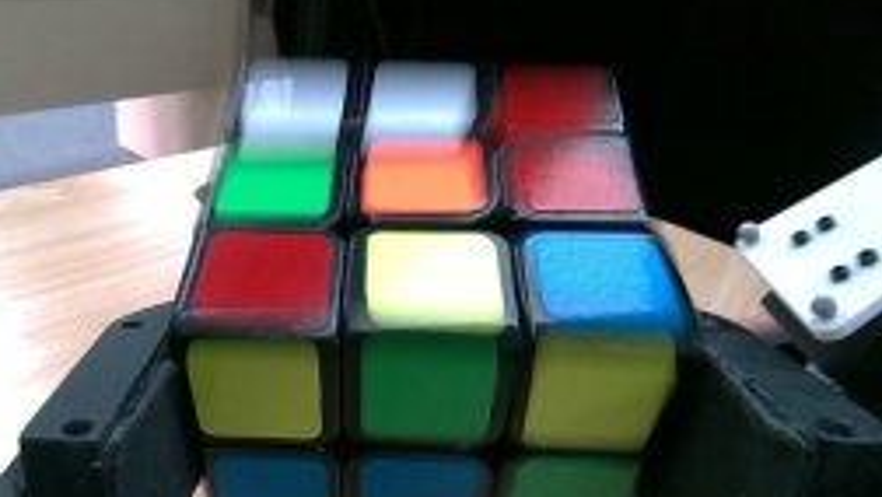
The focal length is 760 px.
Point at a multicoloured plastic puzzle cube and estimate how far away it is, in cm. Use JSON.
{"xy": [435, 327], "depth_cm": 8.6}
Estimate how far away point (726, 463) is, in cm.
8.0
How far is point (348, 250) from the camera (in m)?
0.10
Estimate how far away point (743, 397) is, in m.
0.08
